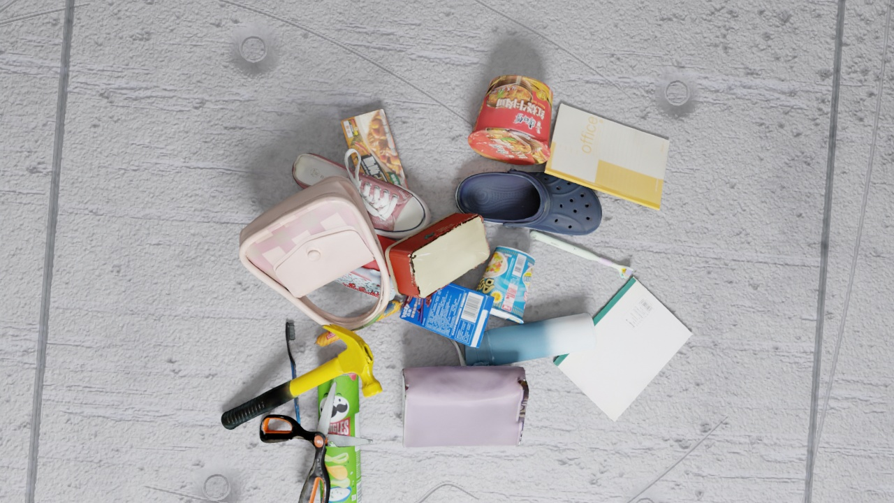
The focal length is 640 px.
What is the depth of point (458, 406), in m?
0.985
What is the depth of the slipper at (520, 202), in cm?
106.9
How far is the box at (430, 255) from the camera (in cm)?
101.7
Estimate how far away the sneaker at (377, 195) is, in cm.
102.2
